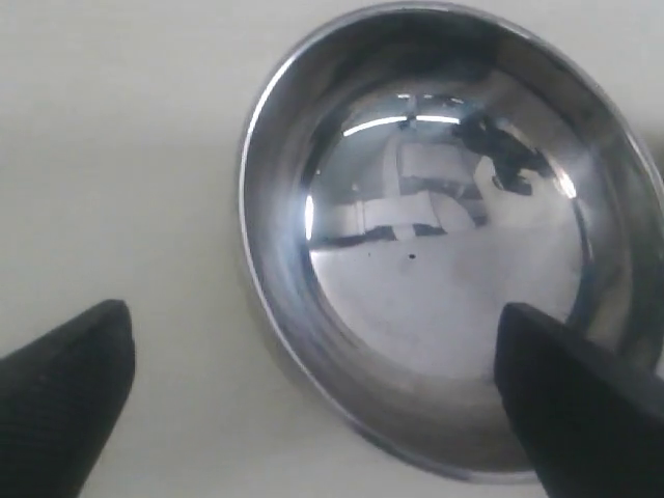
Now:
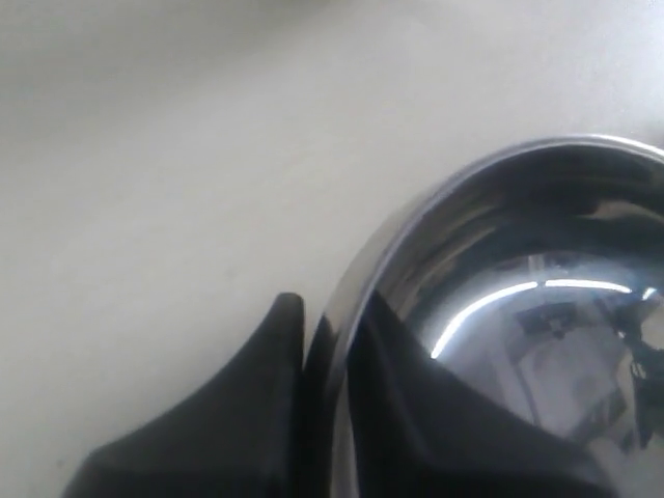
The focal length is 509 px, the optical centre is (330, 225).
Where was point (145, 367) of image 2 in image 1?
out of view
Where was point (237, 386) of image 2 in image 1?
on the gripper
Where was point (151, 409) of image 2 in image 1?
out of view
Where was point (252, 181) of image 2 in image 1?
out of view
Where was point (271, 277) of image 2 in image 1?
out of view
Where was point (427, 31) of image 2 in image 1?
out of view
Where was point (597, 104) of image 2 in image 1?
out of view
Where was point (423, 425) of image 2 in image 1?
on the gripper
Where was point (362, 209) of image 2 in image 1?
out of view
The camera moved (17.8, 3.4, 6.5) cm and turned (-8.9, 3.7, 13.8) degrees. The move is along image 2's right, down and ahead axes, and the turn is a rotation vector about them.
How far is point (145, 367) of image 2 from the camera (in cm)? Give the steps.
Same point in image 1: out of view, so can't triangulate
Depth by eye ≈ 14.5 cm
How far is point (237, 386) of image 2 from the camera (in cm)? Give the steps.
Same point in image 1: it moves with the camera, so can't triangulate
Depth by eye ≈ 8.0 cm
